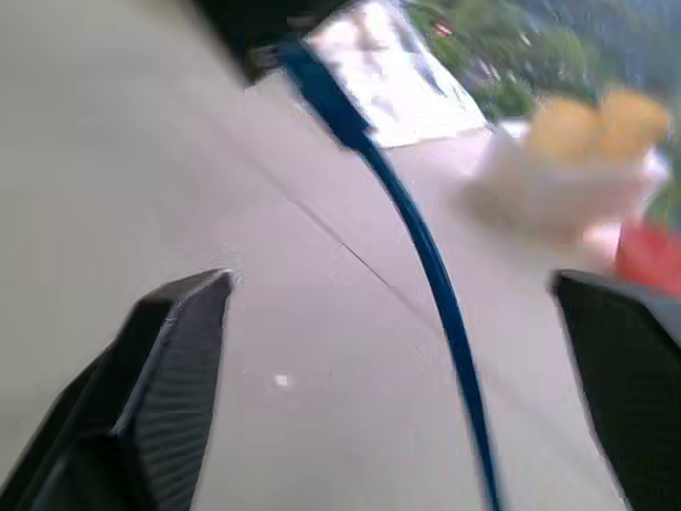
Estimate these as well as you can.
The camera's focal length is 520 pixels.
Operator: Estimate the distance between the camera and point (563, 295). Answer in m. Digits only.
Robot: 0.100
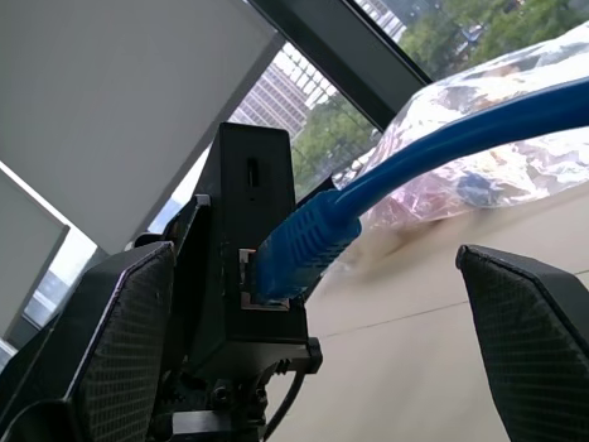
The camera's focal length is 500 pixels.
Operator: Estimate the distance between the camera and point (107, 413). Answer in m. Digits only.
Robot: 0.065
